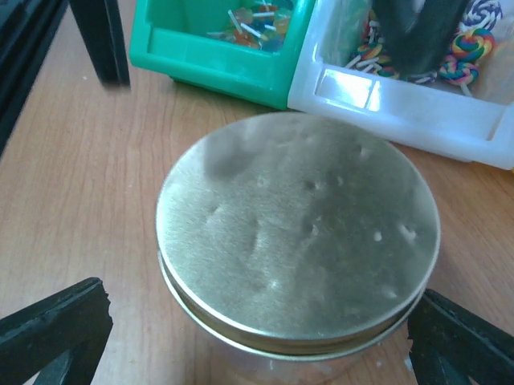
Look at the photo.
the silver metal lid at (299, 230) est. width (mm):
77
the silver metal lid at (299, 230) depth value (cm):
8.6
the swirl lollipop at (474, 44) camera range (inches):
9.2
